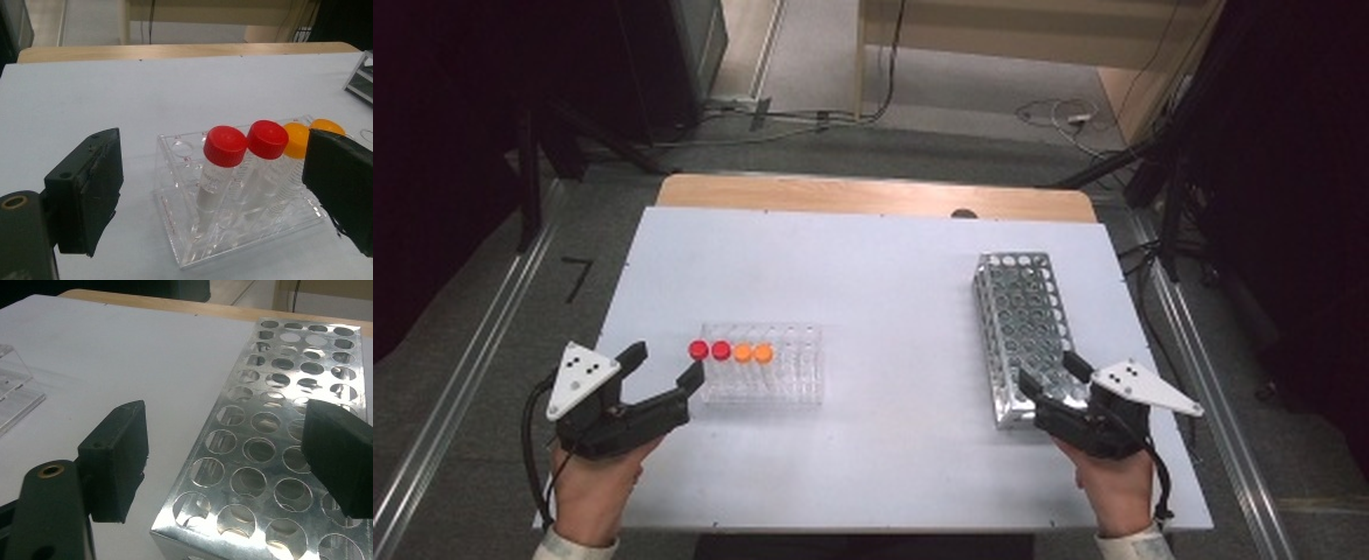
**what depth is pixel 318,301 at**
178.7 cm

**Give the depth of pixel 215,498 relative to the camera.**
13.1 cm

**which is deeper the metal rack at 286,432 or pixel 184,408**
pixel 184,408

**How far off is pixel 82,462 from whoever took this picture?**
7.3 cm

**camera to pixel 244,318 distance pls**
46.8 cm

